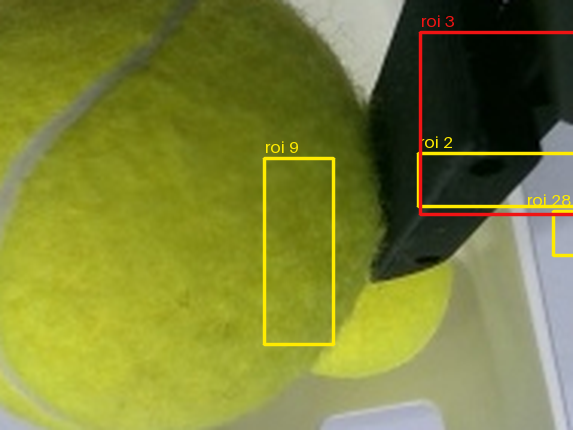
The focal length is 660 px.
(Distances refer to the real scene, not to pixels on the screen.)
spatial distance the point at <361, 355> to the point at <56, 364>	14.8 centimetres
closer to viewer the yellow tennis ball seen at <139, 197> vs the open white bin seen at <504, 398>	the yellow tennis ball
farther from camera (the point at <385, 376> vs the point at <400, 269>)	the point at <385, 376>
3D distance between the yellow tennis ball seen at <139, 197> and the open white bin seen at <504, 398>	18.0 centimetres
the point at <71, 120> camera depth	7.1 centimetres
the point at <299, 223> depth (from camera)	8.3 centimetres
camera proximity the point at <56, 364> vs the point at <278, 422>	the point at <56, 364>
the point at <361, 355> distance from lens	21.4 centimetres
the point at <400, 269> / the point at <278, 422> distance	13.9 centimetres
